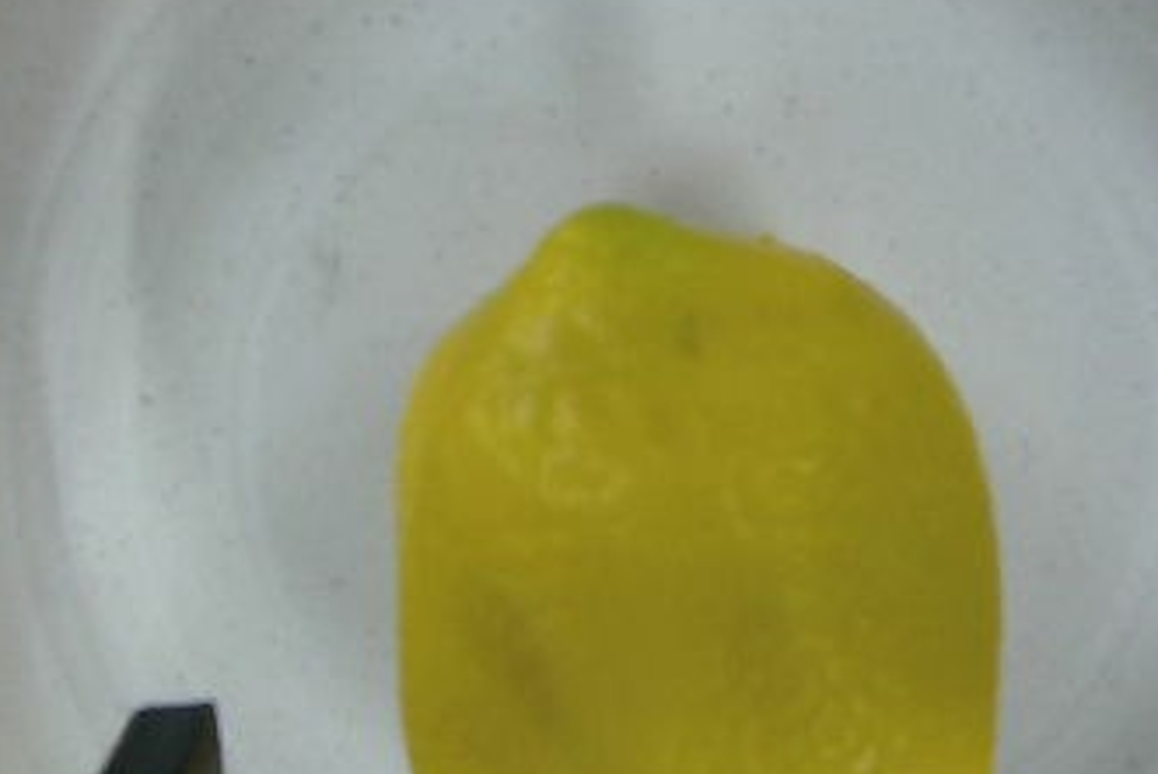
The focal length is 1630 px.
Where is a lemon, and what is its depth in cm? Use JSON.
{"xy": [701, 569], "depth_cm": 14.2}
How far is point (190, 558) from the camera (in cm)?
20.5
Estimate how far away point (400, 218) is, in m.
0.20
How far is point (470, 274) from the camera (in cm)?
19.9
